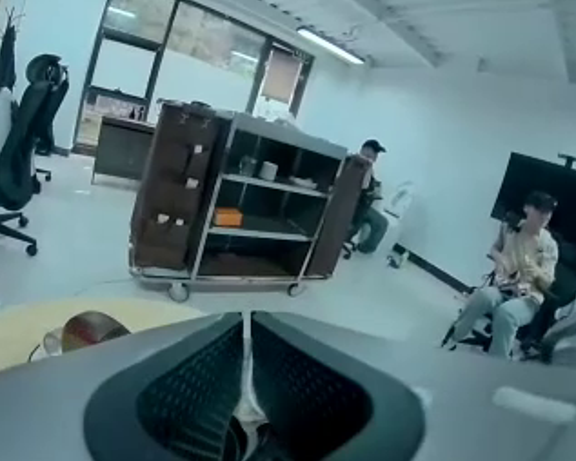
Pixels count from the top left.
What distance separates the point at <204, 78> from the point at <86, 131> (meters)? 1.98 m
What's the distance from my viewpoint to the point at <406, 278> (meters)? 3.12 m
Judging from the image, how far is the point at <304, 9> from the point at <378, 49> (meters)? 1.38 m
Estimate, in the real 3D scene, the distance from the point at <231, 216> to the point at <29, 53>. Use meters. 3.67 m
